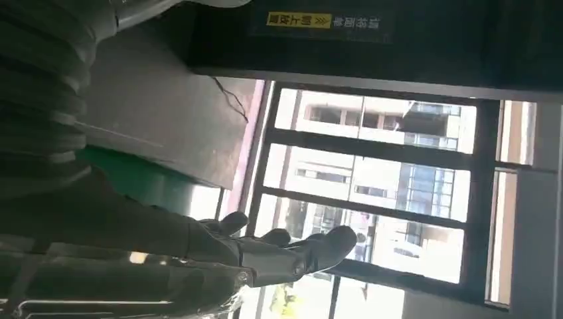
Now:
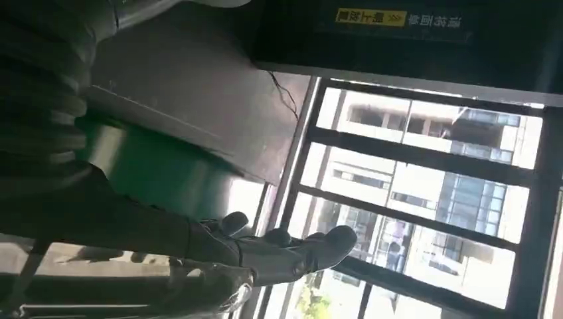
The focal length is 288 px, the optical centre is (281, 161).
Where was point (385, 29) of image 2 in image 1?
[313, 31]
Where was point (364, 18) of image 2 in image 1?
[293, 21]
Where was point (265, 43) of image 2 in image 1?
[201, 49]
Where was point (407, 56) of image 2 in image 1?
[335, 56]
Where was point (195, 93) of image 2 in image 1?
[126, 103]
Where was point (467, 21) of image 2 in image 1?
[384, 22]
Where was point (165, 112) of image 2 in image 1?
[93, 124]
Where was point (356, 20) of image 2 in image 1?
[286, 23]
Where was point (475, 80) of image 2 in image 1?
[395, 76]
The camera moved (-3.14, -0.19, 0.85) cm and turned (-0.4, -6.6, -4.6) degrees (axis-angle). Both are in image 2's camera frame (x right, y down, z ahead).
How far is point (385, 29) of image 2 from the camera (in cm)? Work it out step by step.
Match in image 1: (313, 31)
Lens distortion: small
Without the rotation = (313, 31) rotated by (0.4, 6.6, 4.6) degrees = (358, 30)
Shift in x = 358 - 385 = -27 px
Pixels from centre = 358 - 281 = 77 px
Depth = (focal length * move right - pixels from centre * move ahead) / shift = (288 * (-3.14) - 77 * 0.85) / (-27) = (-904.32 - 65.45) / (-27) = -969.77 / (-27) = 35.9 cm
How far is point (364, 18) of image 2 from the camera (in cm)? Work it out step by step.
Match in image 1: (293, 21)
Lens distortion: small
Without the rotation = (293, 21) rotated by (0.4, 6.6, 4.6) degrees = (338, 19)
Shift in x = 338 - 364 = -26 px
Pixels from centre = 338 - 281 = 57 px
Depth = (focal length * move right - pixels from centre * move ahead) / shift = (288 * (-3.14) - 57 * 0.85) / (-26) = (-904.32 - 48.45) / (-26) = -952.77 / (-26) = 36.6 cm
